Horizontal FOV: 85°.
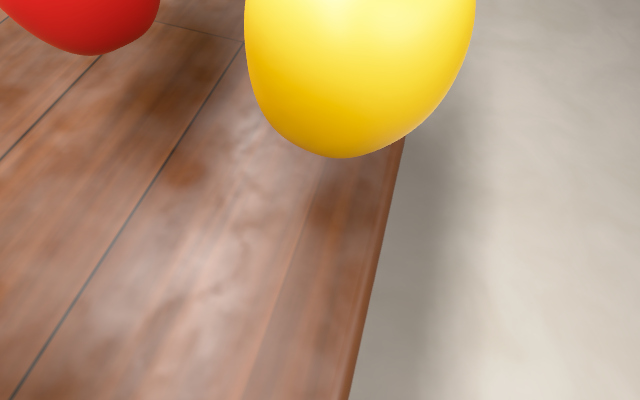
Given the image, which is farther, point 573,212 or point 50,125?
point 573,212

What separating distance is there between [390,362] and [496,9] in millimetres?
2005

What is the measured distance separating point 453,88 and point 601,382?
124.1 centimetres

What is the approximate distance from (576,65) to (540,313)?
53.85 inches

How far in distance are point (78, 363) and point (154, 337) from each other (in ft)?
0.16

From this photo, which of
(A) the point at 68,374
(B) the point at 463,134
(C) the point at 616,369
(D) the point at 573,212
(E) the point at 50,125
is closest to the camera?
(A) the point at 68,374

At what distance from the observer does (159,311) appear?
0.26 m

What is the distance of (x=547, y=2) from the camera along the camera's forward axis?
6.757 feet

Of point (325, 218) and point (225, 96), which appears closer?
point (325, 218)

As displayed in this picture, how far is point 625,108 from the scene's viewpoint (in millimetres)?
1633

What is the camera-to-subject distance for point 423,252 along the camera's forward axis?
1.21 meters

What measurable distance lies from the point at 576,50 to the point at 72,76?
227.5 centimetres

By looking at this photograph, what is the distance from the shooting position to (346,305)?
265 mm

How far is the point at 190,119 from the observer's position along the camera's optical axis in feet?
1.15

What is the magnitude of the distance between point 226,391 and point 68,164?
0.24 m

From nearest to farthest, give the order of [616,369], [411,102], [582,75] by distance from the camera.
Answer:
[411,102], [616,369], [582,75]

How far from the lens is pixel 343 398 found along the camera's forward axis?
238mm

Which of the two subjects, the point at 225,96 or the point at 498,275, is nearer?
the point at 225,96

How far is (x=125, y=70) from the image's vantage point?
0.38 meters

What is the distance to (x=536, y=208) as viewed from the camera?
1.33m

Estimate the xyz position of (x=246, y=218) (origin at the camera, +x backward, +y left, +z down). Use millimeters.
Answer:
(-298, 63, 16)

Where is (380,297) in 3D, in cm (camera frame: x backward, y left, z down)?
(-112.5, -19.5, 31.4)

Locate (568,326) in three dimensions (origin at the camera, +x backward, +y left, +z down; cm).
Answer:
(-110.9, -78.8, 40.1)
